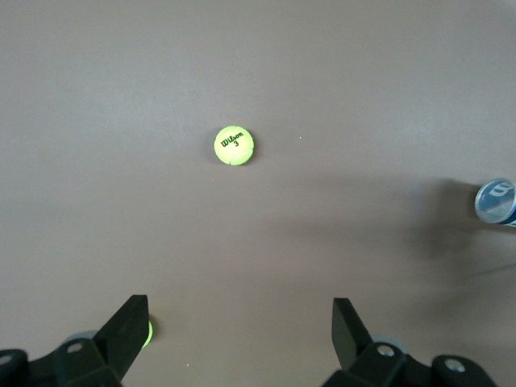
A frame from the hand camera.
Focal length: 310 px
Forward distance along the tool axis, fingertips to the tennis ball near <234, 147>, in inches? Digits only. 14.6
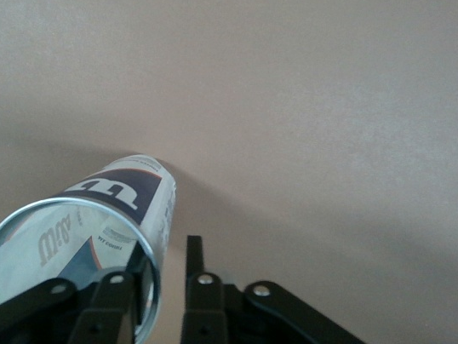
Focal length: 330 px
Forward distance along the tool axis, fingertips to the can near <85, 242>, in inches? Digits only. 1.7
